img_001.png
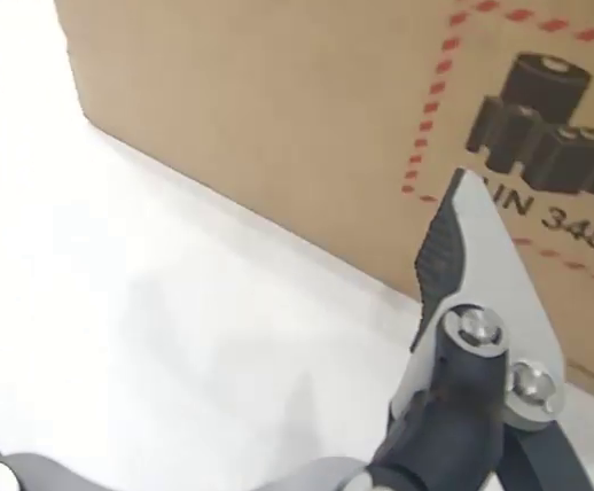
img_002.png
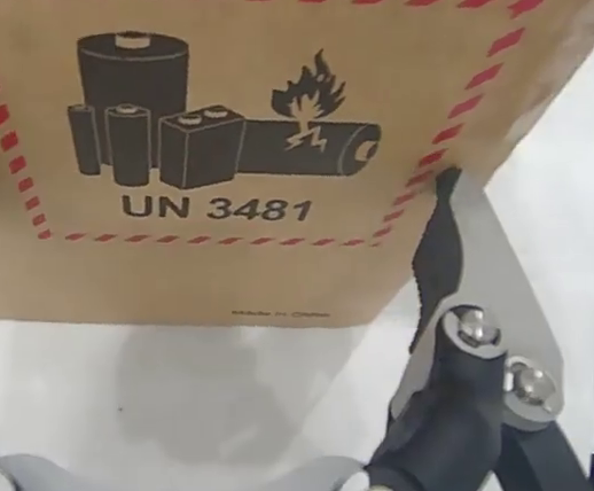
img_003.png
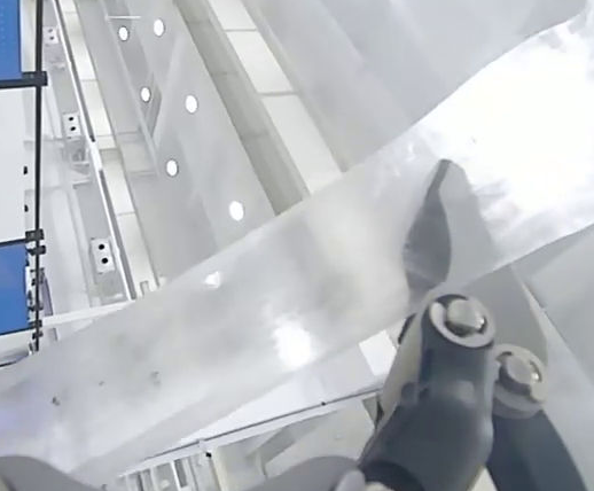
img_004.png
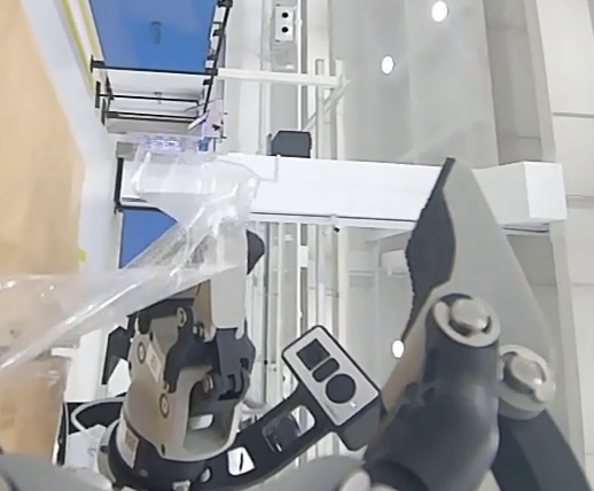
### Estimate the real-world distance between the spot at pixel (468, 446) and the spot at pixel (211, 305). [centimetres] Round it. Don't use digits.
Twenty centimetres.

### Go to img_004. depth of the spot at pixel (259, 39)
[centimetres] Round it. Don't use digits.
Six hundred forty-eight centimetres.

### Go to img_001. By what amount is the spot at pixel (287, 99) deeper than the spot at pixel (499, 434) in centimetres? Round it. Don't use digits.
Thirteen centimetres.

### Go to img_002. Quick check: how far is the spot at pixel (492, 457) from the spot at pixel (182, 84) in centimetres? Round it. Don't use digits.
Seven centimetres.

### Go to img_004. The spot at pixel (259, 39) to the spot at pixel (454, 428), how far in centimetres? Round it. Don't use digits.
Six hundred eighty-nine centimetres.

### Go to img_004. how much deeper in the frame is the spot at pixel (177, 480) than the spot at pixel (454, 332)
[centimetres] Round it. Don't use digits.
Twenty-two centimetres.

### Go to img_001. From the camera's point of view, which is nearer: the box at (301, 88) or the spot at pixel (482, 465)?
The spot at pixel (482, 465).

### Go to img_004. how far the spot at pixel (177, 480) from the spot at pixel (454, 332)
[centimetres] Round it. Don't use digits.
Twenty-six centimetres.

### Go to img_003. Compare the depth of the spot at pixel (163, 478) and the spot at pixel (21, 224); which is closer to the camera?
The spot at pixel (21, 224).

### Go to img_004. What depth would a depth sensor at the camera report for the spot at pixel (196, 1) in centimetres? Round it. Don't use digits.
Three hundred thirty-two centimetres.

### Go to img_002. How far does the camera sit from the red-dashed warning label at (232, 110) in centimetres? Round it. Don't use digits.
Ten centimetres.

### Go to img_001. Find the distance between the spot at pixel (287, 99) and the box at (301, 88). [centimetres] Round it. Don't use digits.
One centimetre.

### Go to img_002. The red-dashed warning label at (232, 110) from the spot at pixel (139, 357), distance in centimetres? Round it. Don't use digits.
Thirteen centimetres.

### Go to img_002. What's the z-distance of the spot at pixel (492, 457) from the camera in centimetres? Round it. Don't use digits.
Eight centimetres.

